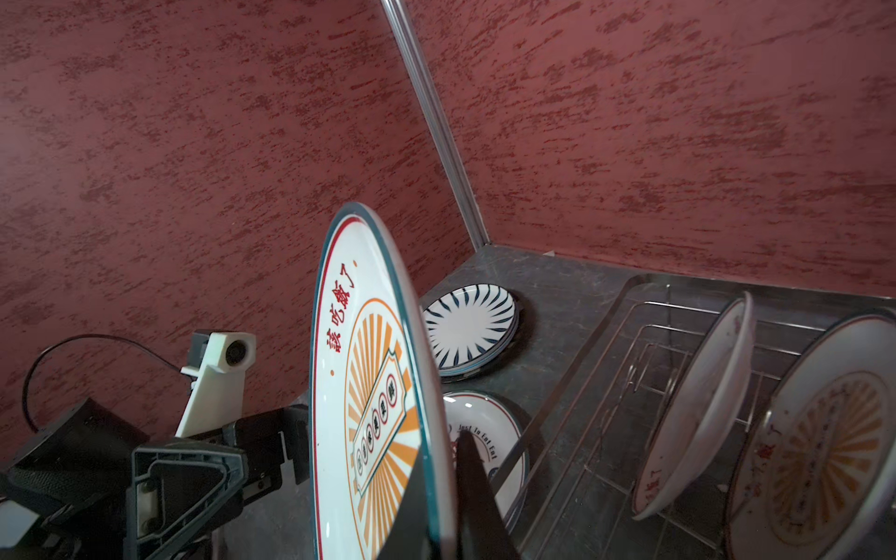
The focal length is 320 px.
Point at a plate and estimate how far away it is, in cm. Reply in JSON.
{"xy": [695, 442], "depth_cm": 17.3}
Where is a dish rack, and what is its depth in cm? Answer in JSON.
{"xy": [577, 521], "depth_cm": 29.8}
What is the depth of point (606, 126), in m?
0.474
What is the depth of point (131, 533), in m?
0.191
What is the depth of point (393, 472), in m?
0.125
